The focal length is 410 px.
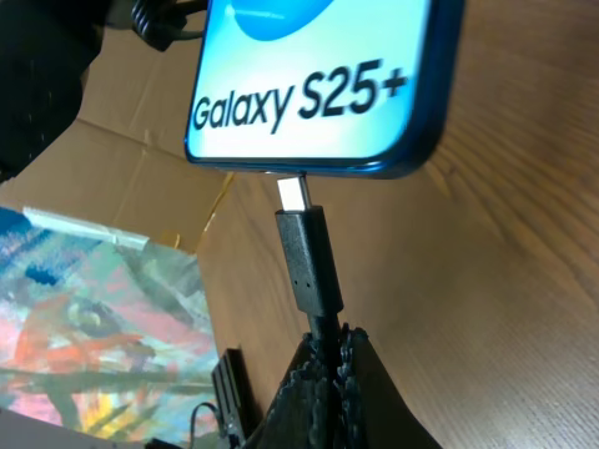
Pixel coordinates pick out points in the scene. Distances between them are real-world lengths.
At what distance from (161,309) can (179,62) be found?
599 millimetres

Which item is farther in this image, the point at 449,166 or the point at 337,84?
the point at 449,166

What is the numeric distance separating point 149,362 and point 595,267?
43.30 inches

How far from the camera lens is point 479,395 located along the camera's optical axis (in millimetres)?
306

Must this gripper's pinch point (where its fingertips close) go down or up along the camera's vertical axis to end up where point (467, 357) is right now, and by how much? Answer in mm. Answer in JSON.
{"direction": "down", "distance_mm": 75}

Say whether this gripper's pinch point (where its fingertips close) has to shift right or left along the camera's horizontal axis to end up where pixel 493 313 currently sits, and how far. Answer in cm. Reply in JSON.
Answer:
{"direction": "right", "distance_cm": 15.0}

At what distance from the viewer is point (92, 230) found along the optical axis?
85.3 centimetres

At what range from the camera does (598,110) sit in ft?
0.948

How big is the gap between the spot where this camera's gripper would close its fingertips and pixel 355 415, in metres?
0.030

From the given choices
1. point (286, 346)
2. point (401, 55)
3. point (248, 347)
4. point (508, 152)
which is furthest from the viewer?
point (248, 347)

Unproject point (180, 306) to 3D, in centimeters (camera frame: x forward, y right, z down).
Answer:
(104.3, -29.9, 20.7)

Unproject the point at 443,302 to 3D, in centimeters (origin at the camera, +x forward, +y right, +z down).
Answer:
(35.6, 13.0, 7.0)

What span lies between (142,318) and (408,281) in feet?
2.695

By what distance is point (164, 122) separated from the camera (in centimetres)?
77.7

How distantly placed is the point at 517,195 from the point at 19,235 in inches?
34.70

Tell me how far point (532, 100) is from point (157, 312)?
0.947 meters

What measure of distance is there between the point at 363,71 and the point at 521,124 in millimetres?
334

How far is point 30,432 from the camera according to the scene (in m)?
0.341

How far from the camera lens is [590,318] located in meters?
0.257

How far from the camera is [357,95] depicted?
67 millimetres

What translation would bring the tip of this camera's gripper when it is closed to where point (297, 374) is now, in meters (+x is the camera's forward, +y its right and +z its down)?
(-0.020, -0.006, -0.007)

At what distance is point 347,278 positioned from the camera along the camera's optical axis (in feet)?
1.560

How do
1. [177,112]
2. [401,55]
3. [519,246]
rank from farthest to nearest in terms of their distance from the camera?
[177,112]
[519,246]
[401,55]

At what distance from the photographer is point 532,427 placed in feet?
0.883

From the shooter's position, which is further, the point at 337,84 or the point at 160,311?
the point at 160,311

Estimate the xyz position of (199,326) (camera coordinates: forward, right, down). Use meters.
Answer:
(1.100, -0.266, 0.272)
